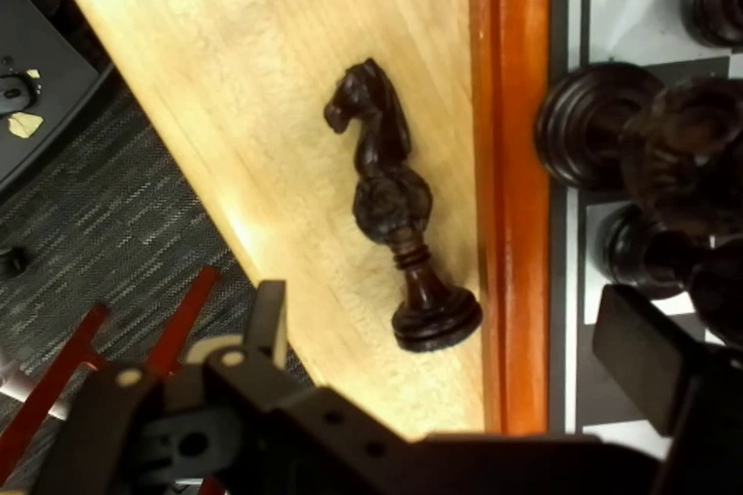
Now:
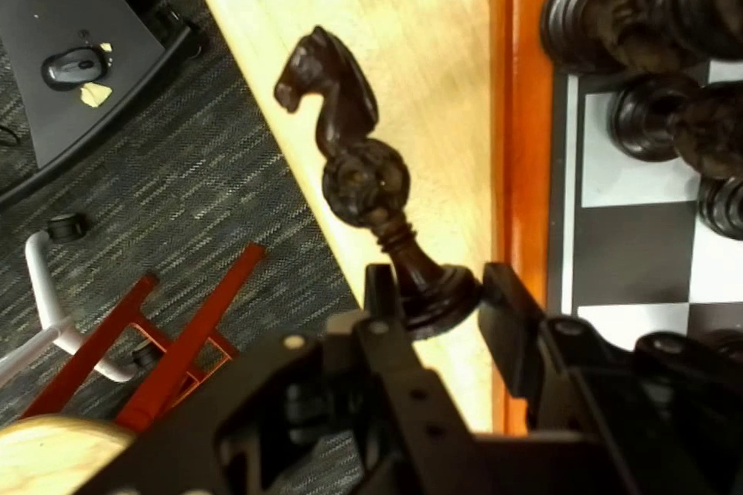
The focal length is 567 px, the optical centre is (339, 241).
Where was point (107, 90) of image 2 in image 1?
[38, 119]
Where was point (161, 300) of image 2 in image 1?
[113, 331]
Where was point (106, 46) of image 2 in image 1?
[33, 72]
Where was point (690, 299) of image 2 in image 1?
hidden
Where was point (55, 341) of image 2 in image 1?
[0, 389]
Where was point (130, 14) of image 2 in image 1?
[57, 37]
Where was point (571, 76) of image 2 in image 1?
[570, 180]
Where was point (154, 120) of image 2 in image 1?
[91, 144]
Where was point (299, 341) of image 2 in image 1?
on the gripper
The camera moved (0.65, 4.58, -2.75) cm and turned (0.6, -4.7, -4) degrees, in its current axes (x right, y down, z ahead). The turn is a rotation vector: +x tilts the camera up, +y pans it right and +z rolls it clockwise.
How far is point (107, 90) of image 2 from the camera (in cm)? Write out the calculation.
Same point in image 1: (38, 119)
Lens distortion: small
Without the rotation = (38, 119) rotated by (-0.6, 4.7, 4) degrees = (104, 111)
Shift in y = 111 − 90 = 21 px
Pixels from centre = 111 − 241 = -130 px
Depth = (focal length × move down − pixels from centre × move ahead) ÷ shift = (567 × 4.58 − (-130) × (-2.75)) ÷ 21 = (2596.86 − 357.5) ÷ 21 = 2239.36 ÷ 21 = 106.6 cm
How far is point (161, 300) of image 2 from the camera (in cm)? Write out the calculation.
Same point in image 1: (113, 331)
Lens distortion: small
Without the rotation = (113, 331) rotated by (-0.6, 4.7, 4) degrees = (159, 320)
Shift in y = 320 − 300 = 20 px
Pixels from centre = 320 − 241 = 79 px
Depth = (focal length × move down − pixels from centre × move ahead) ÷ shift = (567 × 4.58 − 79 × (-2.75)) ÷ 20 = (2596.86 − (-217.25)) ÷ 20 = 2814.11 ÷ 20 = 140.7 cm
